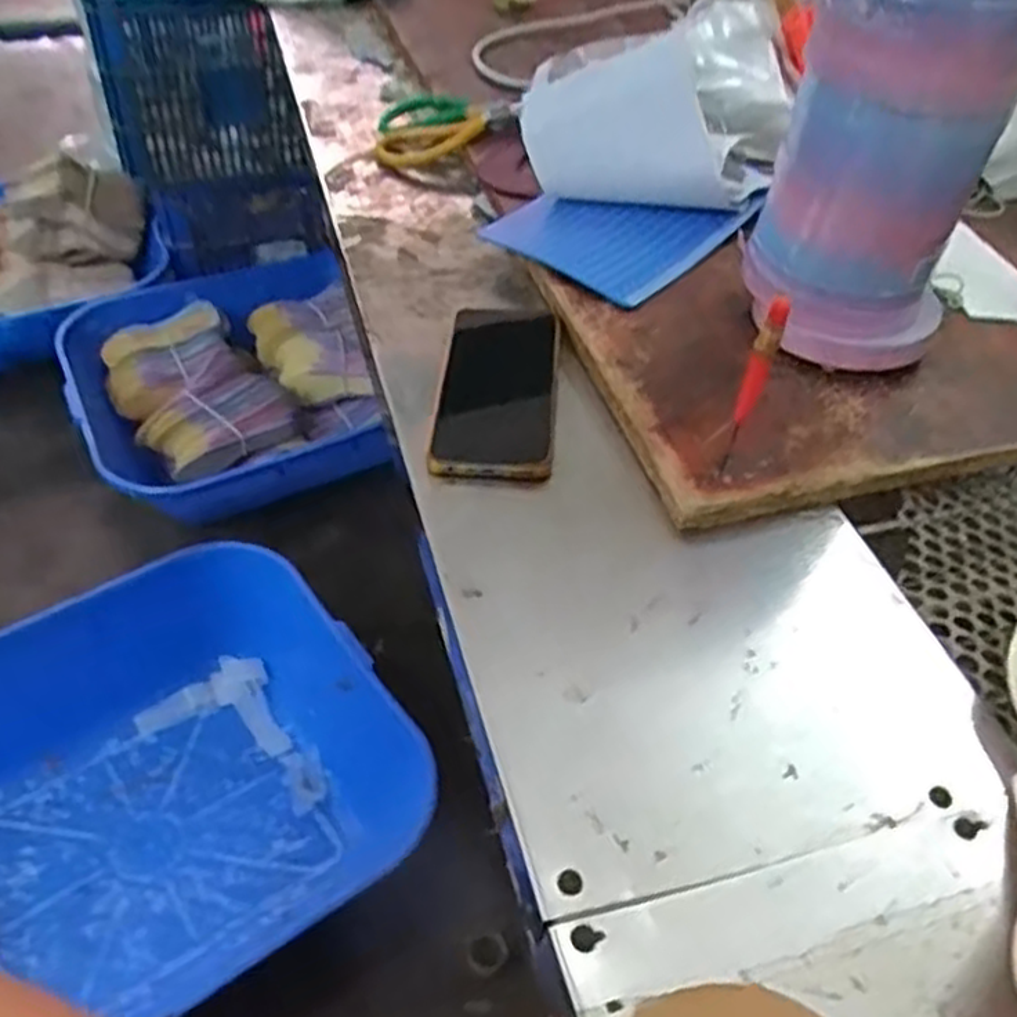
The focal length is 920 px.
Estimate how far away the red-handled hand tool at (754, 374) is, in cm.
48.0
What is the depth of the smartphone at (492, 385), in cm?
60.3
